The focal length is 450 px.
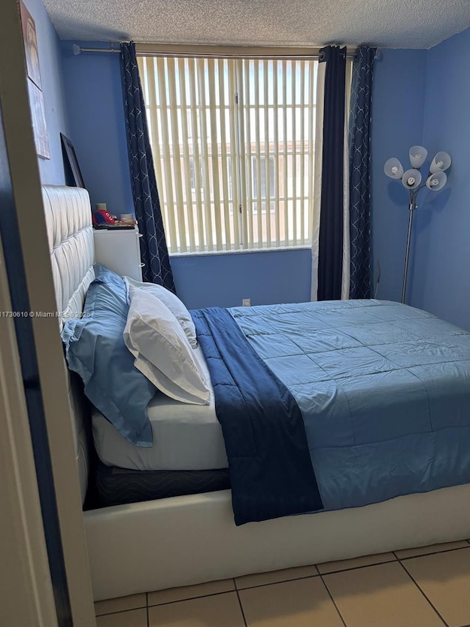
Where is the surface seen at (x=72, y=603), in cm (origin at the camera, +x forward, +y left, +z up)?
(85, 30, -54)

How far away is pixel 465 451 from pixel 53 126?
2.96 meters

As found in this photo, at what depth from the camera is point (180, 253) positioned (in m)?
4.04

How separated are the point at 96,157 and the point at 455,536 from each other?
141 inches

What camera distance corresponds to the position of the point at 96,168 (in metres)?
3.80

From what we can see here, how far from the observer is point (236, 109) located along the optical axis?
12.7 feet

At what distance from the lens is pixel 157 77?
370 cm

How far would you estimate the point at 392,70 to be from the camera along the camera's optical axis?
4.04 metres

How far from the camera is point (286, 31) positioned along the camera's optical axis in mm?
3487

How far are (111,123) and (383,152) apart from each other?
2.44m

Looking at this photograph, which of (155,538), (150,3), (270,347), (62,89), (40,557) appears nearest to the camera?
(40,557)

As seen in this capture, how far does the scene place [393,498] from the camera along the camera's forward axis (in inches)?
66.8

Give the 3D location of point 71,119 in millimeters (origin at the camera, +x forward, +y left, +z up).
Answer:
(3668, 1325, 1568)

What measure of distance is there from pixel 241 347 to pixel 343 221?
232 cm

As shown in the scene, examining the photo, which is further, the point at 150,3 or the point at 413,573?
the point at 150,3

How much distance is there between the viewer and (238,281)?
422 centimetres

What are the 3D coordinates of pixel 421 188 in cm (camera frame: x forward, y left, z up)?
(406, -166, 111)

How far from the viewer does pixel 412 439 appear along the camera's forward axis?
5.55ft

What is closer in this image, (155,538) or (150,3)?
(155,538)

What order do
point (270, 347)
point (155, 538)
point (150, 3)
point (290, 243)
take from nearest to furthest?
point (155, 538) → point (270, 347) → point (150, 3) → point (290, 243)

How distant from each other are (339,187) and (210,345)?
2439mm

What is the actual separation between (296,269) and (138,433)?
303cm

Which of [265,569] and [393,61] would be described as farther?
[393,61]
